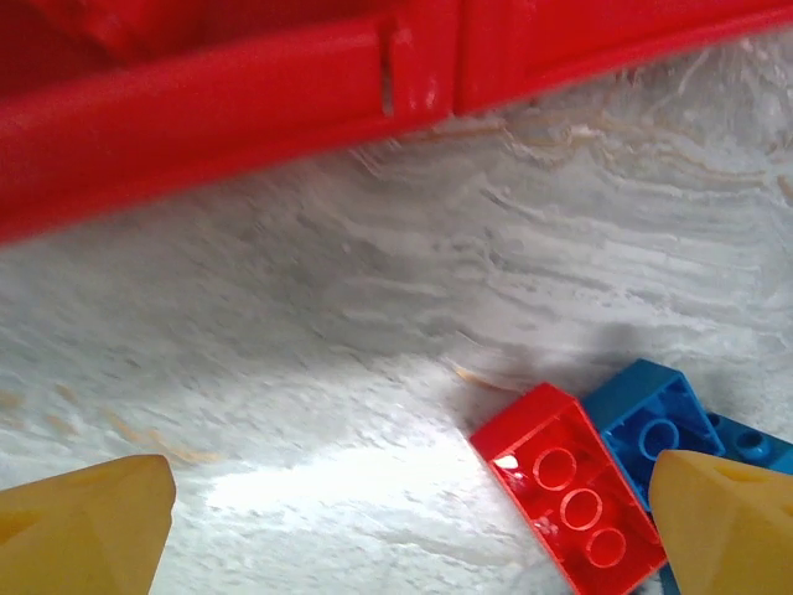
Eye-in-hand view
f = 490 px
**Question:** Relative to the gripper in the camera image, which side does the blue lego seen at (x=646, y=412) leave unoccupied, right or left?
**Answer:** Left

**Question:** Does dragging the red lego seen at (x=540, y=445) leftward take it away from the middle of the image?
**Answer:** No

